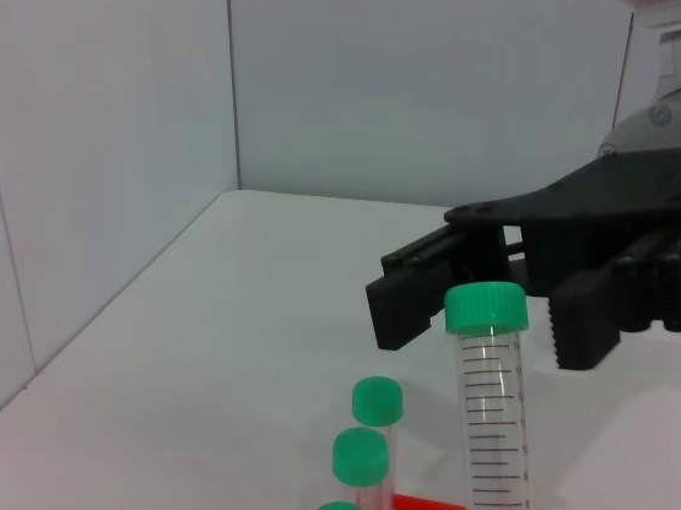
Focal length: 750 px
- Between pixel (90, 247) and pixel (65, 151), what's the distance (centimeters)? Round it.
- 8cm
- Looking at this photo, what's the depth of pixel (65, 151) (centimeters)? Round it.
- 51cm
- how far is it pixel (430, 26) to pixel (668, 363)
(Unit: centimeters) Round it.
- 38cm
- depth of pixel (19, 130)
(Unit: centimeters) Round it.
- 46cm
